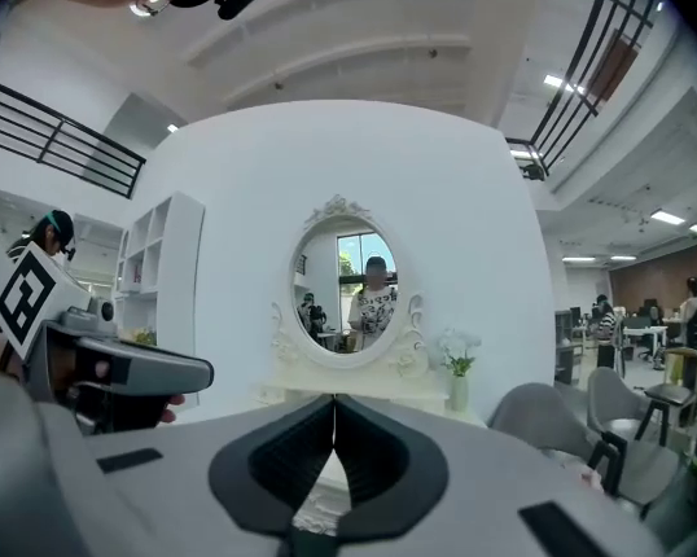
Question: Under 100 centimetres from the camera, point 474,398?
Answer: yep

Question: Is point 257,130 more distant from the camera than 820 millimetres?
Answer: yep

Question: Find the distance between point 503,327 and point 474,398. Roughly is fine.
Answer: 29 centimetres

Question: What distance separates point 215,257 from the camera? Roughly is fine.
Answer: 103 centimetres

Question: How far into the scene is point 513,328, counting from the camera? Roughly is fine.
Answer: 62 centimetres

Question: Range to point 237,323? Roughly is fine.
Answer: 89 centimetres

